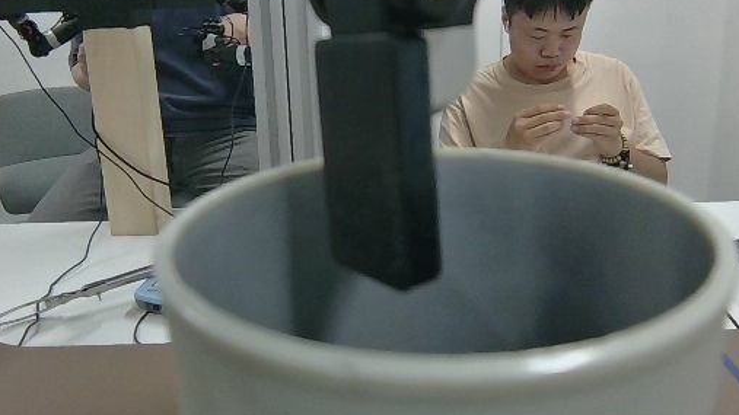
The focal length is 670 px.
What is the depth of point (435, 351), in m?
0.15
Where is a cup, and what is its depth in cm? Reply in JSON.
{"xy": [541, 379], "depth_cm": 7.1}
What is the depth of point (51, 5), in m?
1.20
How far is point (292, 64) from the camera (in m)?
0.60
